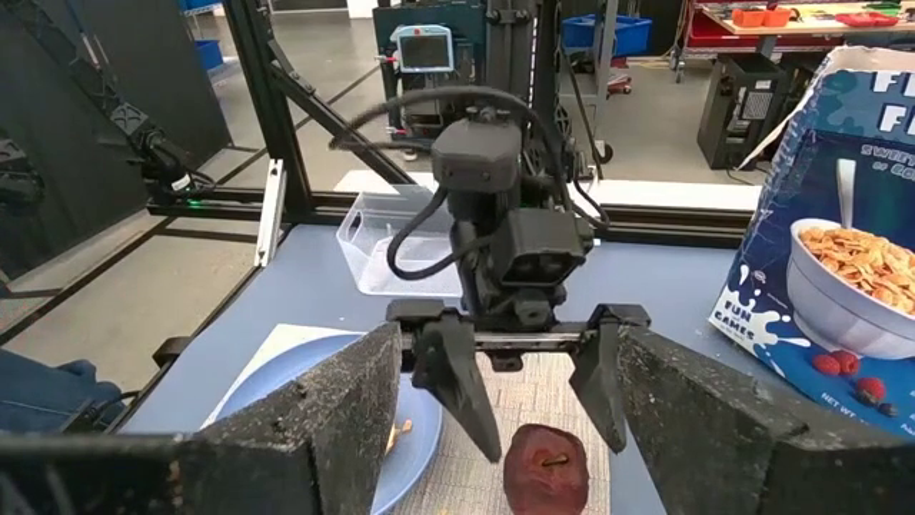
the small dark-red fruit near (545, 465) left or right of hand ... right
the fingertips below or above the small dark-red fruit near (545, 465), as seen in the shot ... above
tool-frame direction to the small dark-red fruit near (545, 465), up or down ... down
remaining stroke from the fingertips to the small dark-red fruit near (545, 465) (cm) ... 13.5
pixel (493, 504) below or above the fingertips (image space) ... below
